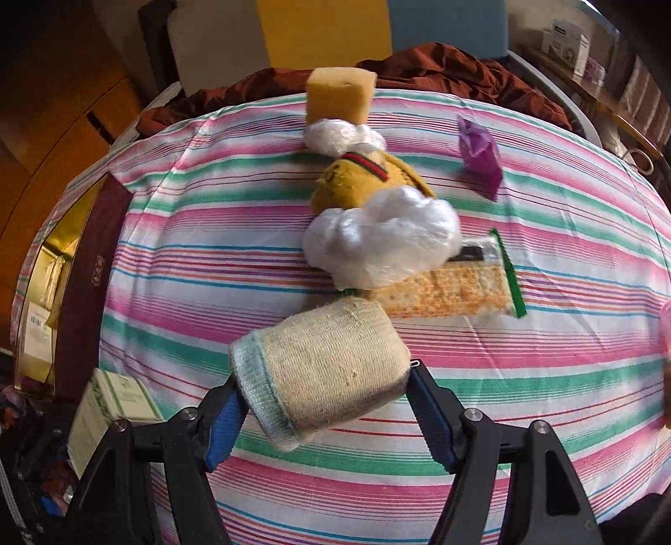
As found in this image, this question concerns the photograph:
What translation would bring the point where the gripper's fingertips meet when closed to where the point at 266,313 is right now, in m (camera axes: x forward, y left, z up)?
(0.031, 0.041, 0.023)

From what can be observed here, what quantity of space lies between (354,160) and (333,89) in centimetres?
9.8

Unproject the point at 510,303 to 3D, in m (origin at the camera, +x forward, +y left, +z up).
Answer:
(0.125, -0.107, -0.006)

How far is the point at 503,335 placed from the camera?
13.3cm

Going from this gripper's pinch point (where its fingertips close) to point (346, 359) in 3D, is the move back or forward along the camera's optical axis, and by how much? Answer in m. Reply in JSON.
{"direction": "back", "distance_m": 0.037}

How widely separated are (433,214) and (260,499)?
176 millimetres

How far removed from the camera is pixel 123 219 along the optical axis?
233mm

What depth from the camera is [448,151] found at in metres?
0.20

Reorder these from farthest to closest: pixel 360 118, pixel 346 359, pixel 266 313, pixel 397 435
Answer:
pixel 360 118 > pixel 266 313 > pixel 397 435 > pixel 346 359

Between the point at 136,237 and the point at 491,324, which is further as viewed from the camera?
the point at 136,237

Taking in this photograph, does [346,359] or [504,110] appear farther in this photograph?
[504,110]

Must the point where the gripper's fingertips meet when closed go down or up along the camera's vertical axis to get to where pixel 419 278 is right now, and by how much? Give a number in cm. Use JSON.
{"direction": "up", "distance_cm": 4.4}

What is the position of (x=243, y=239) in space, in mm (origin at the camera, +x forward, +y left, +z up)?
(185, 66, 41)

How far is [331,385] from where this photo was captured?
8.9 cm

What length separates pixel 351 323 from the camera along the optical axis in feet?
0.33

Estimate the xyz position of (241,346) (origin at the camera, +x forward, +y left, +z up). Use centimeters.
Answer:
(9.3, 3.4, -2.0)

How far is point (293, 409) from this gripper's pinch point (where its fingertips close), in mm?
45

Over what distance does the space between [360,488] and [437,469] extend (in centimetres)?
4.4

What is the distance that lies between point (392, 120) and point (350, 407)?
0.876 ft

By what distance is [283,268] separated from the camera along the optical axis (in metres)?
0.17

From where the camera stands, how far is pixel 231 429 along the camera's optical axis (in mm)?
80

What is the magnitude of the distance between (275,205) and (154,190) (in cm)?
17.5

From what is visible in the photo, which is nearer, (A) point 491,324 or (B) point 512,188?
(A) point 491,324

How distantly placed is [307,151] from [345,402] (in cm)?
21.3

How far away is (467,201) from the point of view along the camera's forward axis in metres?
0.17

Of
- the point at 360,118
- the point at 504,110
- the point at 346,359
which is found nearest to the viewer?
the point at 346,359

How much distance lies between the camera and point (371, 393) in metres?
0.09
